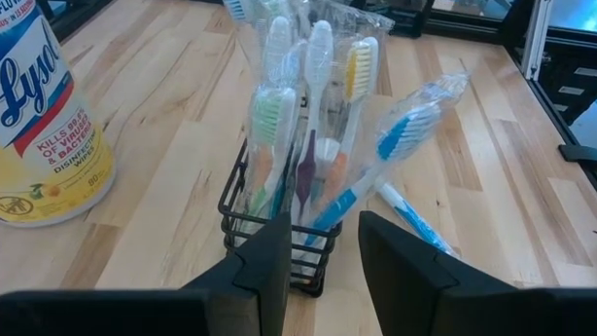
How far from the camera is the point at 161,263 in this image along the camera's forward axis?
0.264m

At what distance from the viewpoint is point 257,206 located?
18.7 centimetres

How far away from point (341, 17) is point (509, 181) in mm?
322

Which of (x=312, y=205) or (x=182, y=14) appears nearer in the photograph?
(x=312, y=205)

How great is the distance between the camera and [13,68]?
18.8cm

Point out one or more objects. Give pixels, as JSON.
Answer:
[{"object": "wire wall", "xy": [310, 230]}]

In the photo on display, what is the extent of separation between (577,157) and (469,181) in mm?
162

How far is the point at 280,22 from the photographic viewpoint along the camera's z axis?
0.486 feet

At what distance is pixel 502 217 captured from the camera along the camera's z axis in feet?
1.072

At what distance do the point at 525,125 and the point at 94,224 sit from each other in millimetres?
534

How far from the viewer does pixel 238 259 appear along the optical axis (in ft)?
0.229

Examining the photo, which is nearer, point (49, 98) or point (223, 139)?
point (49, 98)

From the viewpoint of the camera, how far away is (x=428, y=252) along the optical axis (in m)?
0.074

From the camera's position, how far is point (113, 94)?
0.397 m

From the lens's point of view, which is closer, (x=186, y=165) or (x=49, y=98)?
(x=49, y=98)

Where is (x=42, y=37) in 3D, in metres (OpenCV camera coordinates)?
(-0.168, -0.085, 0.204)

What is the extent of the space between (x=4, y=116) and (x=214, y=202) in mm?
165

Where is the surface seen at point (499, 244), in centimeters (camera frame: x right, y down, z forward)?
(19.6, 7.5, 30.4)
